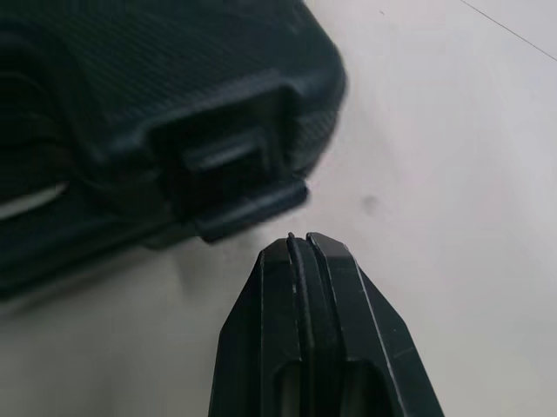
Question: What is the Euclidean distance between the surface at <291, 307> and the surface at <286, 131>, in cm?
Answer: Just about 3.6 cm.

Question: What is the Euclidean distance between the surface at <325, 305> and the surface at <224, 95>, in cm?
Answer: Just about 4.3 cm.

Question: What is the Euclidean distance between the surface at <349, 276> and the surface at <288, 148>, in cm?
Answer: Just about 3.1 cm.

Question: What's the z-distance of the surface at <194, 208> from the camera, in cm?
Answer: The surface at <194, 208> sits about 7.6 cm away.

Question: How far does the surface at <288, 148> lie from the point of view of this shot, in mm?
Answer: Close to 76 mm.

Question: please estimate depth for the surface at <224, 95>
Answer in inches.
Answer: It's about 2.4 in away.

